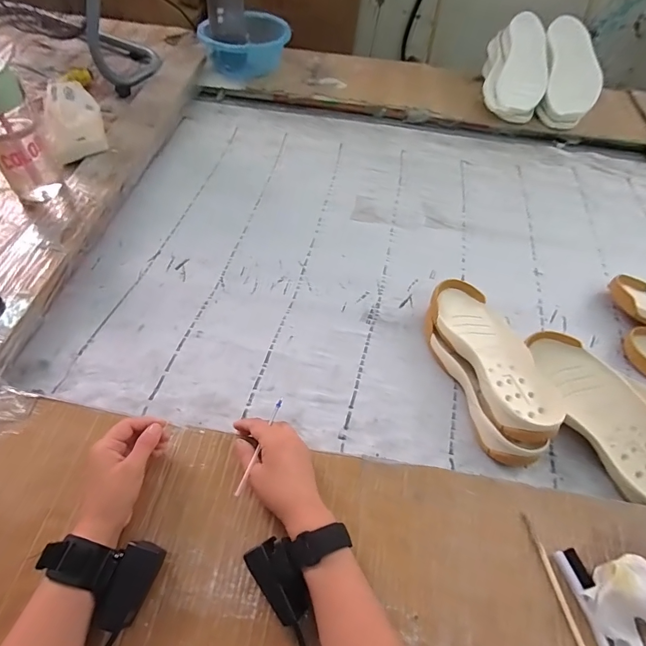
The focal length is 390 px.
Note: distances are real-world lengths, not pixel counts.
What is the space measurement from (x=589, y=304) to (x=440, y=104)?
1.982 feet

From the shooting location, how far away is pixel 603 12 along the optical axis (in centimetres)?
209.9

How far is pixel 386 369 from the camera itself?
0.559 metres

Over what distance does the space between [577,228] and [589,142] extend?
0.319m

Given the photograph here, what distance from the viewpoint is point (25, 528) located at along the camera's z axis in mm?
353

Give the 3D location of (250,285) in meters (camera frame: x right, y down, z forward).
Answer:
(-0.122, -0.058, 0.640)

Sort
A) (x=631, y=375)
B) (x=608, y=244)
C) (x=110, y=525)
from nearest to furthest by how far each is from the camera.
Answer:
(x=110, y=525) < (x=631, y=375) < (x=608, y=244)

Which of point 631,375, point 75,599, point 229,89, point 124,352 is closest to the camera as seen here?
point 75,599

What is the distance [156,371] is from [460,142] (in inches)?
33.37

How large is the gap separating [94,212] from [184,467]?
18.43 inches

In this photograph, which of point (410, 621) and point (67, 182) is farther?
point (67, 182)

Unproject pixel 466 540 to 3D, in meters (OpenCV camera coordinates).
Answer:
(0.147, 0.225, 0.396)

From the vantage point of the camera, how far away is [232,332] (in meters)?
0.579

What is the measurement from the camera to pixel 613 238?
0.817 m

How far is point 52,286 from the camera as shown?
553 millimetres

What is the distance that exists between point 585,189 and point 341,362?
27.66 inches

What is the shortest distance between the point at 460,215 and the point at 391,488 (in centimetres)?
57.1

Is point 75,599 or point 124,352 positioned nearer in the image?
point 75,599

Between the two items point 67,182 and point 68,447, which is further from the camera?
point 67,182

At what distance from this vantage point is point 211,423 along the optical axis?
1.573ft

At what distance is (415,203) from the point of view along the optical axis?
81.5cm

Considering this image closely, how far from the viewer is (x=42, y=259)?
554 millimetres

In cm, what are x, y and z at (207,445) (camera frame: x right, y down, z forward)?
(-13.6, 14.3, 43.1)
